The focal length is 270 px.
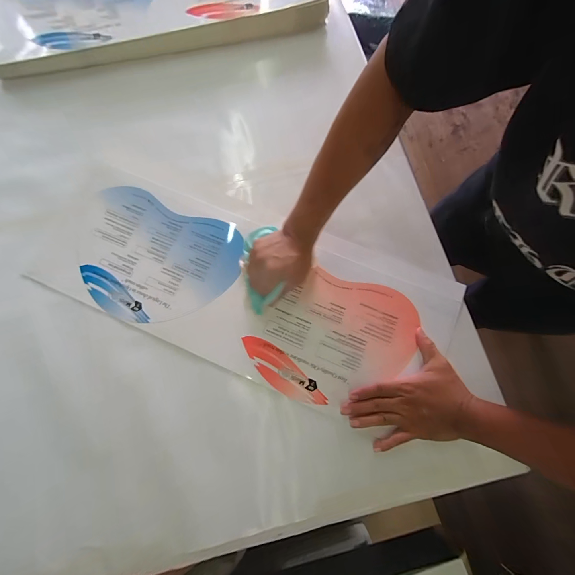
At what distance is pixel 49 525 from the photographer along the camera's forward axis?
36.8 centimetres

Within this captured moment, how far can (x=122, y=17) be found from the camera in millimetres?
546

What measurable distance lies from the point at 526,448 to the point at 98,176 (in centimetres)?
75.8

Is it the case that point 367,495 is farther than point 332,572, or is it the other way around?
point 332,572

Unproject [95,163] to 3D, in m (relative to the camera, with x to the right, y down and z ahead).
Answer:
(-0.355, -0.230, 0.500)

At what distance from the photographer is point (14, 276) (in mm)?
463

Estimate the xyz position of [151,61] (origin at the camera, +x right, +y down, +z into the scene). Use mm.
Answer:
(-292, -485, 579)

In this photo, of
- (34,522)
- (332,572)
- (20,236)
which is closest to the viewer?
(34,522)

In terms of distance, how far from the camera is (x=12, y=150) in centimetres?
52.3

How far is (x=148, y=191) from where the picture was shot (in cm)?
49.6

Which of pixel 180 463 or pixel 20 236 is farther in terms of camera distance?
pixel 20 236

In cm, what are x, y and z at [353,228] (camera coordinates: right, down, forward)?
(11.8, -10.5, 48.0)

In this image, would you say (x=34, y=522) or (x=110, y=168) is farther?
(x=110, y=168)

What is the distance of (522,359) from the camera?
113.5 cm

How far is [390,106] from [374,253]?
0.721 ft

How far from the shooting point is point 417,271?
457 mm

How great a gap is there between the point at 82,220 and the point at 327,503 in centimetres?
60.9

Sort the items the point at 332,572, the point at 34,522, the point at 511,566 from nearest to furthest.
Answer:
the point at 34,522 < the point at 332,572 < the point at 511,566

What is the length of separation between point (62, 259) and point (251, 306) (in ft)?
1.134

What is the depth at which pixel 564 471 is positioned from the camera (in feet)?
0.913

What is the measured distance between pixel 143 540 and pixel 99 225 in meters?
0.486

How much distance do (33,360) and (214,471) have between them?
326mm

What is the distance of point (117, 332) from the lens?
1.430ft
